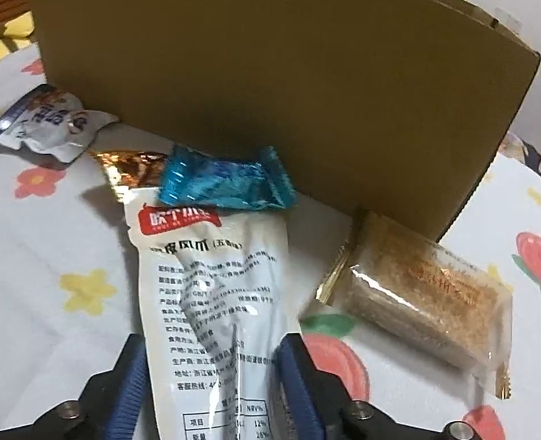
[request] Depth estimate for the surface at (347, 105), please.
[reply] 148 millimeters.
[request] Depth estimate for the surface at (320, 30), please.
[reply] 129 millimeters.
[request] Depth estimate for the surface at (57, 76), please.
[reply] 217 millimeters.
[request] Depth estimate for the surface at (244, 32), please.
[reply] 144 millimeters.
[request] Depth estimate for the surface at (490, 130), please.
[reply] 122 millimeters.
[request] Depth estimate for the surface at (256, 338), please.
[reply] 114 millimeters.
